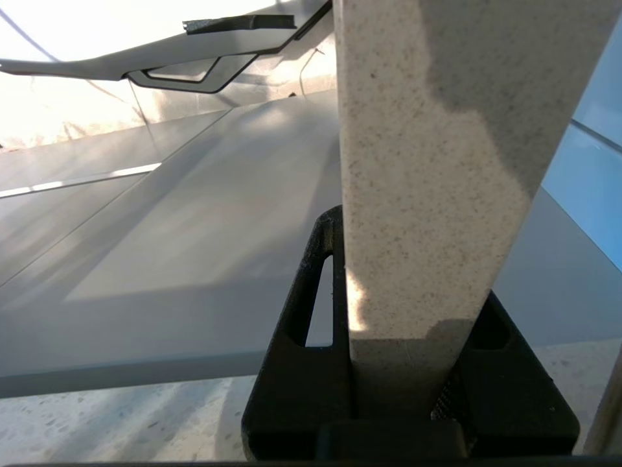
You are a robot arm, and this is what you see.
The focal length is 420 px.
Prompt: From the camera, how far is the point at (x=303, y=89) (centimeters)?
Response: approx. 81.5 cm

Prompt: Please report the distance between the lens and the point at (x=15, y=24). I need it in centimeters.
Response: approx. 62.9 cm

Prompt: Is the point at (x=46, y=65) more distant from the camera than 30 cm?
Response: yes

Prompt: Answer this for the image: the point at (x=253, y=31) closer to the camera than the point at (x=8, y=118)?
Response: yes

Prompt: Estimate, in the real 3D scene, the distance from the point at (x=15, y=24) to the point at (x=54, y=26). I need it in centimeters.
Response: approx. 5.5 cm

